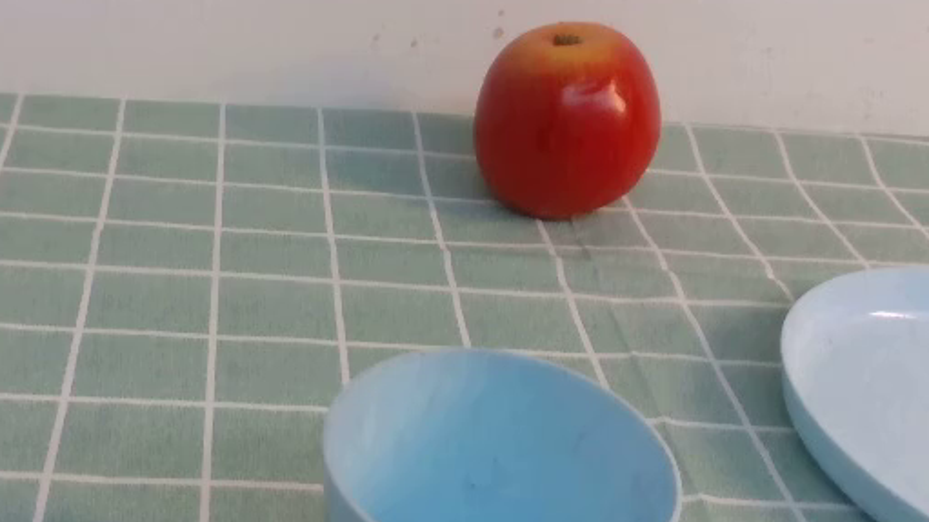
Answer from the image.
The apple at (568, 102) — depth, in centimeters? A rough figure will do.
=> The apple at (568, 102) sits about 45 cm away.
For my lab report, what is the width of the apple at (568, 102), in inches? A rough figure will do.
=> I'd put it at 3 in.
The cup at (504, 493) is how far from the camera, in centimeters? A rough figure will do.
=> Close to 28 cm.
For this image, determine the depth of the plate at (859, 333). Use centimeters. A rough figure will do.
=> 43 cm, roughly.
